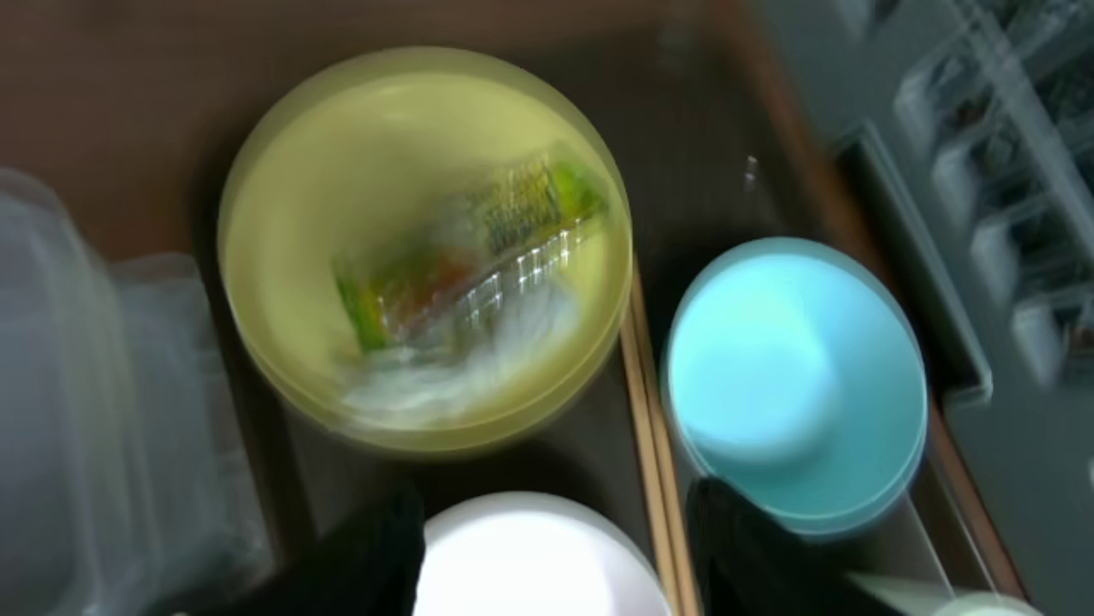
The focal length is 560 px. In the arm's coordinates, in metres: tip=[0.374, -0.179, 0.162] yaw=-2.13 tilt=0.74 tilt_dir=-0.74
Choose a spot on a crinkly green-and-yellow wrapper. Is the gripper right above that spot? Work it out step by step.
Crinkly green-and-yellow wrapper: at (462, 257)
Where the gripper would land: (491, 480)
Error right in the image ≈ -0.019 m
Error up in the image ≈ 0.098 m
Image right, in the arm's axes = (cos(yaw), sin(yaw)) = (cos(-2.13), sin(-2.13)) = (-0.531, -0.848)
Image up, in the arm's axes = (-sin(yaw), cos(yaw)) = (0.848, -0.531)
Move = error right · image right + error up · image up = -0.019 · (-0.531, -0.848) + 0.098 · (0.848, -0.531) = (0.093, -0.036) m
Goal = tip + move = (0.374, -0.179) + (0.093, -0.036) = (0.467, -0.215) m
Length of the move = √(0.093² + (-0.036)²) = 0.100 m
Lined up (within 0.02 m)? 0.100 ≥ 0.02, so no
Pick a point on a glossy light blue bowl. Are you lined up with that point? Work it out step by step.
Glossy light blue bowl: at (795, 377)
Where the gripper would land: (491, 480)
Error right in the image ≈ 0.151 m
Error up in the image ≈ 0.051 m
Image right, in the arm's axes = (cos(yaw), sin(yaw)) = (cos(-2.13), sin(-2.13)) = (-0.531, -0.848)
Image up, in the arm's axes = (-sin(yaw), cos(yaw)) = (0.848, -0.531)
Move = error right · image right + error up · image up = 0.151 · (-0.531, -0.848) + 0.051 · (0.848, -0.531) = (-0.037, -0.155) m
Goal = tip + move = (0.374, -0.179) + (-0.037, -0.155) = (0.337, -0.334) m
Length of the move = √((-0.037)² + (-0.155)²) = 0.159 m
Lined up (within 0.02 m)? 0.159 ≥ 0.02, so no
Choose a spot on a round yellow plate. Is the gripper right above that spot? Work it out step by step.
Round yellow plate: at (274, 189)
Where the gripper would land: (491, 480)
Error right in the image ≈ -0.106 m
Error up in the image ≈ 0.127 m
Image right, in the arm's axes = (cos(yaw), sin(yaw)) = (cos(-2.13), sin(-2.13)) = (-0.531, -0.848)
Image up, in the arm's axes = (-sin(yaw), cos(yaw)) = (0.848, -0.531)
Move = error right · image right + error up · image up = -0.106 · (-0.531, -0.848) + 0.127 · (0.848, -0.531) = (0.164, 0.022) m
Goal = tip + move = (0.374, -0.179) + (0.164, 0.022) = (0.538, -0.157) m
Length of the move = √(0.164² + 0.022²) = 0.165 m
Lined up (within 0.02 m)? 0.165 ≥ 0.02, so no
